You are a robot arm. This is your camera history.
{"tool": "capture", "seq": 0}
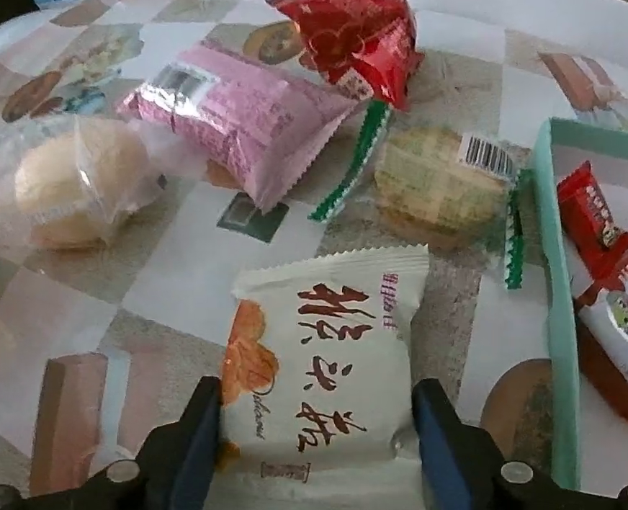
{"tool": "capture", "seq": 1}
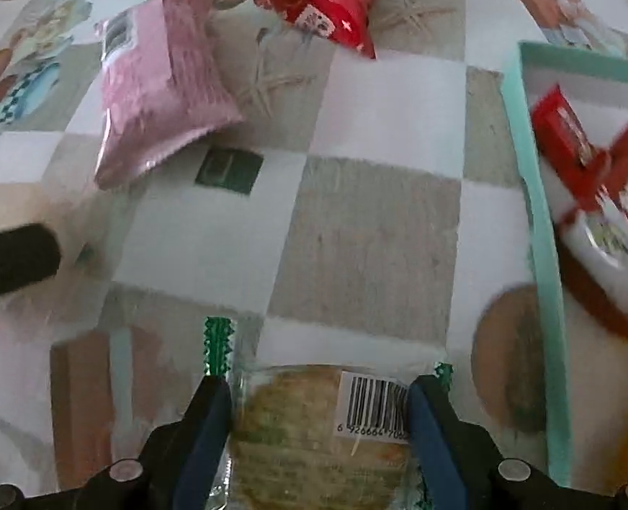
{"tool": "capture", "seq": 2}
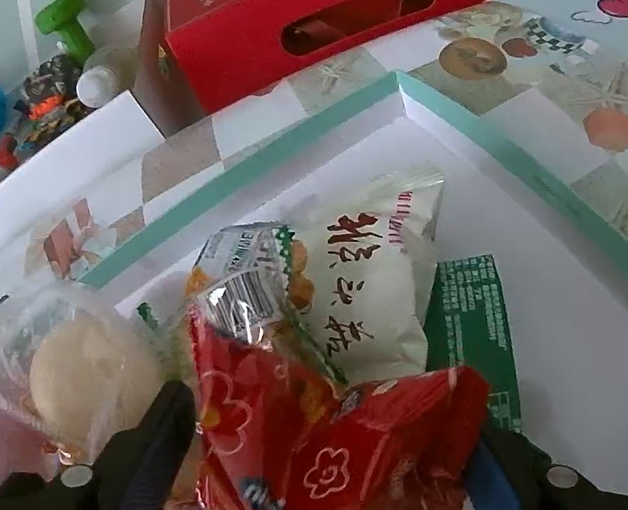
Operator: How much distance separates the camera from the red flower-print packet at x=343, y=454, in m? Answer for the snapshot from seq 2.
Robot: Approximately 0.085 metres
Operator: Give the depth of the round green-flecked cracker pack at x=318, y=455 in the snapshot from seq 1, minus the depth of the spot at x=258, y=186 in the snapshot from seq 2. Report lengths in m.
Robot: -0.126 metres
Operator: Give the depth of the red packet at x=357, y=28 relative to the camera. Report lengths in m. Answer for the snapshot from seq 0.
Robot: Approximately 0.180 metres
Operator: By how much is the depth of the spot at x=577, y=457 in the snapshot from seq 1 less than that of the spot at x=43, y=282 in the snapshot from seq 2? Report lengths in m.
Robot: 0.161 metres
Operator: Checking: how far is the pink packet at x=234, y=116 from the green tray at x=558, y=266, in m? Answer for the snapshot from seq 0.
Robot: Approximately 0.125 metres
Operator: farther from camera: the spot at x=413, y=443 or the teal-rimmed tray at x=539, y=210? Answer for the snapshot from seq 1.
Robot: The teal-rimmed tray at x=539, y=210
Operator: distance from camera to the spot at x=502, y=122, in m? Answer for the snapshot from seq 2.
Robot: Approximately 0.213 metres
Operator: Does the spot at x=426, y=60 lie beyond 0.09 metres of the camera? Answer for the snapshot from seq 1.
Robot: Yes
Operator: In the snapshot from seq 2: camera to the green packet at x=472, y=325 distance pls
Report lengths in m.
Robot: Approximately 0.138 metres
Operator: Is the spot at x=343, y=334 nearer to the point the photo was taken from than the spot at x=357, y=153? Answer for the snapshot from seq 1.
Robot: Yes
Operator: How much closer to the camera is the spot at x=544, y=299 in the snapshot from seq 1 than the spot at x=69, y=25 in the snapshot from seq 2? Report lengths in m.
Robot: 0.328 metres
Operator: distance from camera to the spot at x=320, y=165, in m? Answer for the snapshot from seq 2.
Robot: Approximately 0.241 metres
